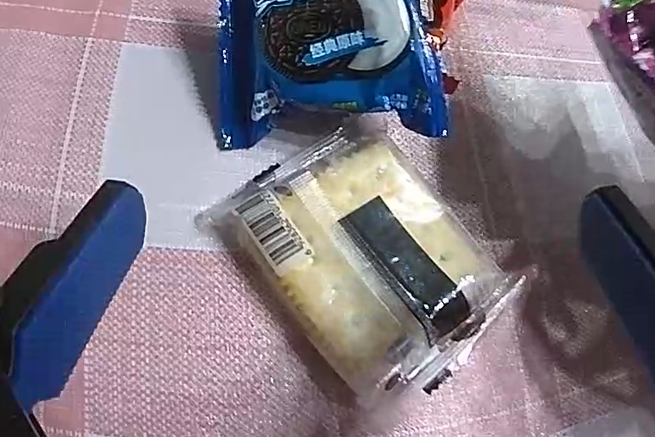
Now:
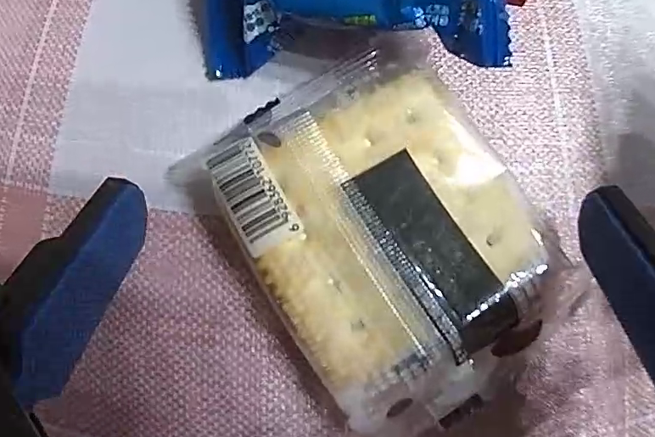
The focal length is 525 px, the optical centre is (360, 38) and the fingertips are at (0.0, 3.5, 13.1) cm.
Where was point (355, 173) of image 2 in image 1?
[345, 213]
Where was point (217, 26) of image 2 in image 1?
[228, 109]
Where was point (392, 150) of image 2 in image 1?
[369, 197]
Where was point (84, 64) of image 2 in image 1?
[112, 136]
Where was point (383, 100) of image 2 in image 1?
[360, 162]
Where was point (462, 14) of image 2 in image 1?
[416, 101]
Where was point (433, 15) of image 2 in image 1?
[396, 101]
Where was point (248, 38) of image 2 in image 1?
[255, 118]
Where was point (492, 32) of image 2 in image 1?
[437, 113]
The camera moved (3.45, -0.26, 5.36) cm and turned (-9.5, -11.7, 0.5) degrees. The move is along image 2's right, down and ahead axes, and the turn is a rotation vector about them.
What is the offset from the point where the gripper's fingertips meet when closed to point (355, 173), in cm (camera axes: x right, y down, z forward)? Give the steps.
Same point in image 1: (345, 213)
Lens distortion: small
With the camera's turn undone = (345, 213) rotated by (9.5, 11.7, -0.5) degrees = (453, 122)
Shift in x = 453 - 355 = 98 px
Pixels from centre = 453 - 360 = 93 px
Depth = (focal length * move right - pixels from centre * move ahead) / shift = (525 * 3.45 - 93 * 5.36) / 98 = (1811.25 - 498.48) / 98 = 1312.77 / 98 = 13.4 cm
Right of the camera = (x - centre x) * depth / focal length = (355 - 360) * 13.4 / 525 = -0.1 cm
Down from the camera = (y - centre y) * depth / focal length = (173 - 38) * 13.4 / 525 = 3.4 cm
From the fingertips = (right, down, depth) - fingertips = (-0.1, 3.4, 13.4) - (0.0, 3.5, 13.1) = (-0.1, -0.1, 0.3) cm
Between the fingers? yes
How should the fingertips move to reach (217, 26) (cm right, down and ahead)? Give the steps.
Same point in image 1: (228, 109)
Lens distortion: small
With the camera's turn undone = (228, 109) rotated by (9.5, 11.7, -0.5) degrees = (339, 21)
Shift in x = 339 - 217 = 122 px
Pixels from centre = 339 - 360 = -21 px
Depth = (focal length * move right - pixels from centre * move ahead) / shift = (525 * 3.45 - (-21) * 5.36) / 122 = (1811.25 - (-112.56)) / 122 = 1923.81 / 122 = 15.8 cm
Right of the camera = (x - centre x) * depth / focal length = (217 - 360) * 15.8 / 525 = -4.3 cm
Down from the camera = (y - centre y) * depth / focal length = (26 - 38) * 15.8 / 525 = -0.4 cm
From the fingertips = (right, down, depth) - fingertips = (-4.3, -0.4, 15.8) - (0.0, 3.5, 13.1) = (-4.3, -3.9, 2.7) cm
Between the fingers? no
